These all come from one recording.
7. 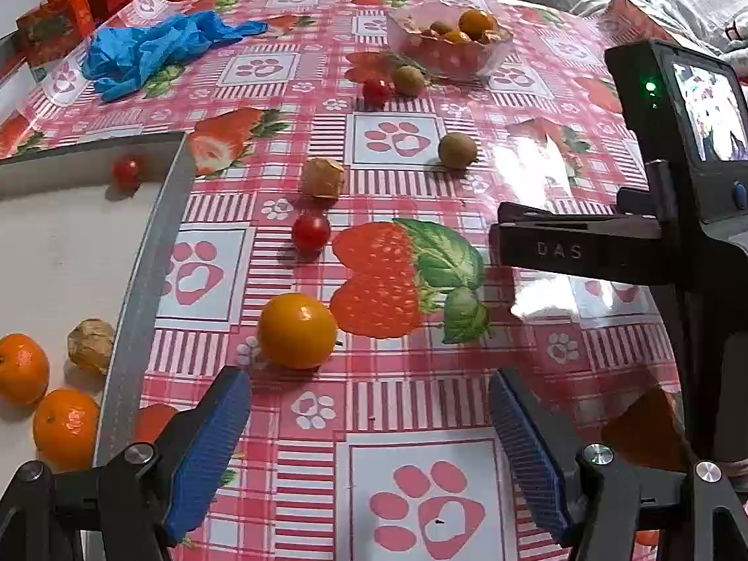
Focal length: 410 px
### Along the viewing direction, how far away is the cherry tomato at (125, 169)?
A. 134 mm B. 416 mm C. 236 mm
C. 236 mm

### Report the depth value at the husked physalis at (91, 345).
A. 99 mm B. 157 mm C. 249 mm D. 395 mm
B. 157 mm

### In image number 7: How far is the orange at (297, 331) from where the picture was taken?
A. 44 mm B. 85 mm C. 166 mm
C. 166 mm

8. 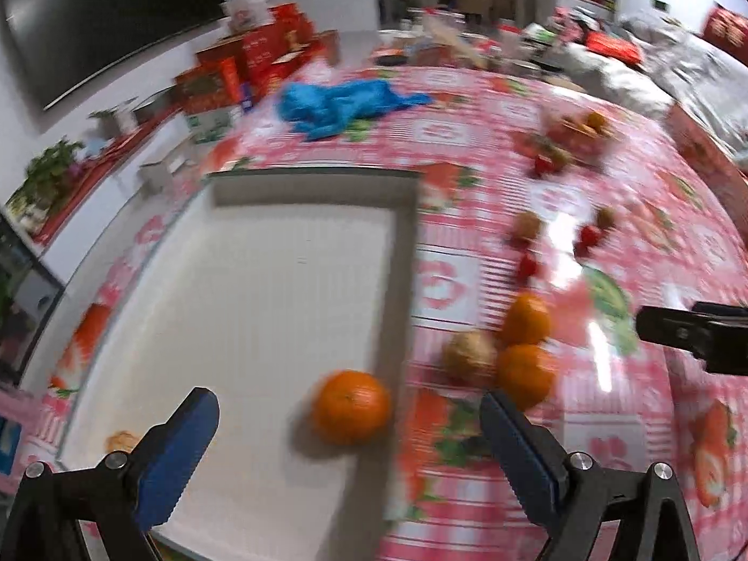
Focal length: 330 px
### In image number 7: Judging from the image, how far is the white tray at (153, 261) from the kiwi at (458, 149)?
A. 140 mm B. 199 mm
B. 199 mm

